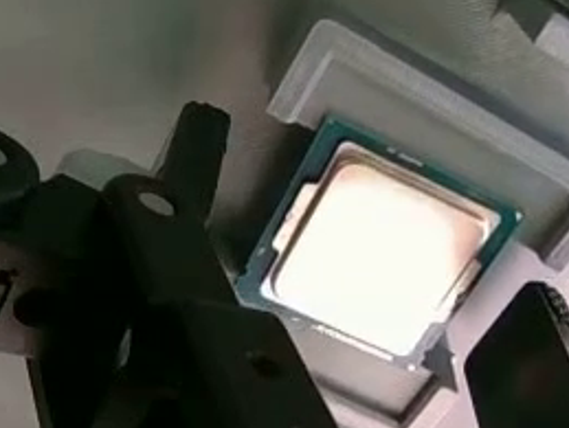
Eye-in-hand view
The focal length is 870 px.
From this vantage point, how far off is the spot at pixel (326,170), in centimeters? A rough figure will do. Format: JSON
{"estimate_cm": 14}

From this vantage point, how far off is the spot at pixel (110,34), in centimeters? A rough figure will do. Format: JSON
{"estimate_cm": 15}

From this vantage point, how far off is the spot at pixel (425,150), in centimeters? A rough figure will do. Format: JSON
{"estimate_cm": 14}

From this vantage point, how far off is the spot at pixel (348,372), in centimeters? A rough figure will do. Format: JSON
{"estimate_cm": 16}

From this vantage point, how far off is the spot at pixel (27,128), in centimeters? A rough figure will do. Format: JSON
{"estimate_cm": 15}

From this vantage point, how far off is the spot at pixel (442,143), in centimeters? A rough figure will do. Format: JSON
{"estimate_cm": 14}

